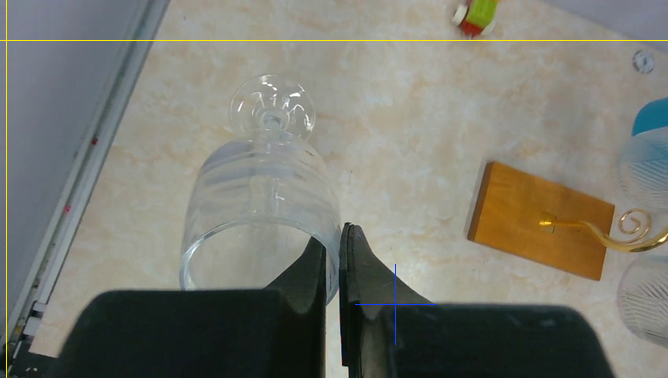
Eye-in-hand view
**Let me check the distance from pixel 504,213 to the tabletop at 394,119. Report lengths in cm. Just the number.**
20.9

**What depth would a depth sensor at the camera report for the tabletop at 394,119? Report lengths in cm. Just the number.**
49.4

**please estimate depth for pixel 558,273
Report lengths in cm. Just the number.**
51.5

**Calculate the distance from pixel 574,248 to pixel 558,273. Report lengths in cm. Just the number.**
4.6

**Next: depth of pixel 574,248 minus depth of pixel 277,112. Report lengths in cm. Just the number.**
25.1

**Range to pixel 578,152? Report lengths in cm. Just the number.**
53.8

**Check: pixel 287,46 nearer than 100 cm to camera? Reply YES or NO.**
YES

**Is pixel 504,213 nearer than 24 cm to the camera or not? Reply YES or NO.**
NO

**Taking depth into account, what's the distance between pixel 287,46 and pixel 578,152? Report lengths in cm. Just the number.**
48.1

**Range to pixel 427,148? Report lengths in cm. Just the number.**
49.8

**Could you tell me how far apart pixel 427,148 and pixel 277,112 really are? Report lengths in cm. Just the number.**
30.3

